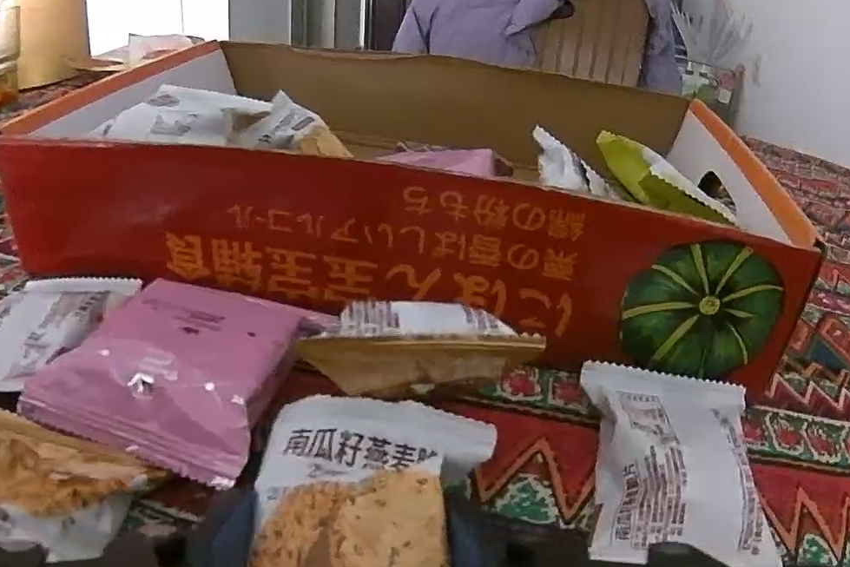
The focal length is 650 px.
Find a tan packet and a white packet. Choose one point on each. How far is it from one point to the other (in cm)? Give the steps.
Tan packet: pixel (405, 348), depth ~ 17.2 cm
White packet: pixel (675, 477), depth ~ 16.2 cm
Gap in the image plane ~ 8.4 cm
Depth gap = 17.2 - 16.2 = 1.0 cm
Straight-line distance = sqrt(gap in the image plane**2 + depth gap**2) = sqrt(8.4**2 + 1.0**2) = 8.5 cm
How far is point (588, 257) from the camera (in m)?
0.198
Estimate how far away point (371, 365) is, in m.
0.179
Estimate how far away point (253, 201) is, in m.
0.220
